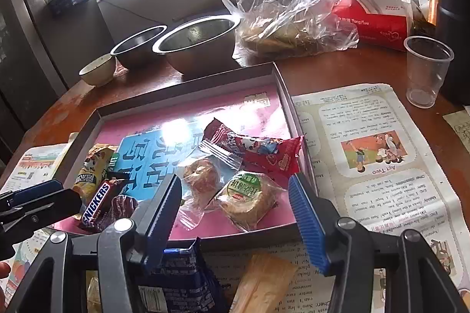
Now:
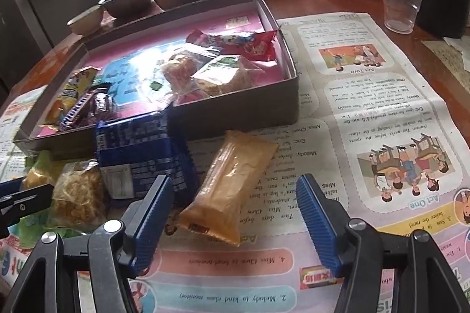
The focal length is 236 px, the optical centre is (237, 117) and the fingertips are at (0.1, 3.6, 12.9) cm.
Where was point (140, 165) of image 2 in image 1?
[173, 291]
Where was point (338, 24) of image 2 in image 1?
[360, 102]
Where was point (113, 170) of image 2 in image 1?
[147, 289]
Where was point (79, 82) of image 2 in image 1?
[95, 164]
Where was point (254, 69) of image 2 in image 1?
[277, 187]
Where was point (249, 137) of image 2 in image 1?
[271, 258]
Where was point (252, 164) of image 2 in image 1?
[274, 291]
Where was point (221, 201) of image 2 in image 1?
out of view
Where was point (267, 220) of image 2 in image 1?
out of view
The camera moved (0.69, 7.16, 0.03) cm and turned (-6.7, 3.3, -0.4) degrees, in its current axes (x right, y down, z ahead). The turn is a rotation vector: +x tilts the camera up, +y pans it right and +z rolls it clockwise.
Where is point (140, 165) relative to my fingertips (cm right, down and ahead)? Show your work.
Match in image 1: (173, 291)
Lens distortion: too large to triangulate
Depth ≈ 13.0 cm
Right of the camera ≈ -5.7 cm
Down from the camera ≈ 2.9 cm
From the fingertips = (right, down, depth) − fingertips = (-5.7, 2.9, 13.0) − (0.1, 3.6, 12.9) = (-5.8, -0.7, 0.1) cm
Would closing now pinch that exact spot? no
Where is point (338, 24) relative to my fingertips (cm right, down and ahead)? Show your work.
Match in image 1: (360, 102)
Lens distortion: too large to triangulate
Depth ≈ 26.6 cm
Right of the camera ≈ 13.0 cm
Down from the camera ≈ -12.0 cm
From the fingertips = (right, down, depth) − fingertips = (13.0, -12.0, 26.6) − (0.1, 3.6, 12.9) = (12.9, -15.6, 13.7) cm
Would closing now pinch that exact spot? no
